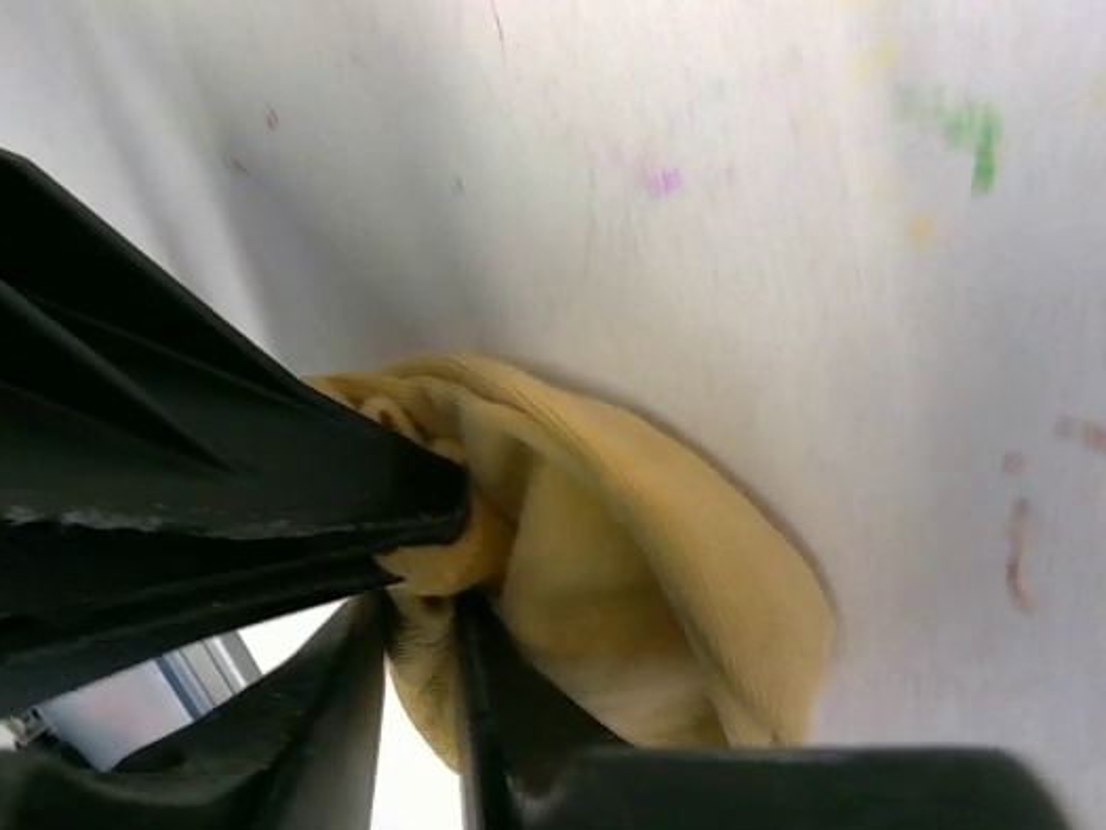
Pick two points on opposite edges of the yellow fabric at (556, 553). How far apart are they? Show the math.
True span ≈ 5.4 cm
Opposite edges: (384, 565), (785, 538)
Span in the image = √((785 - 384)² + (565 - 538)²) = 402 px
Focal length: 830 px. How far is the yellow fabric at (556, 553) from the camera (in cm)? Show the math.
Depth = focal length × true span / span in the image = 830 × 5.4 / 402 = 11.1 cm
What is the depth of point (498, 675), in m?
0.100
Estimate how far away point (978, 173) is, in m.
0.071
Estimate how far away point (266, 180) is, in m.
0.133
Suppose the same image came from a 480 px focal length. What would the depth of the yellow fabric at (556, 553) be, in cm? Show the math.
Depth = focal length × true span / span in the image = 480 × 5.4 / 402 = 6.4 cm
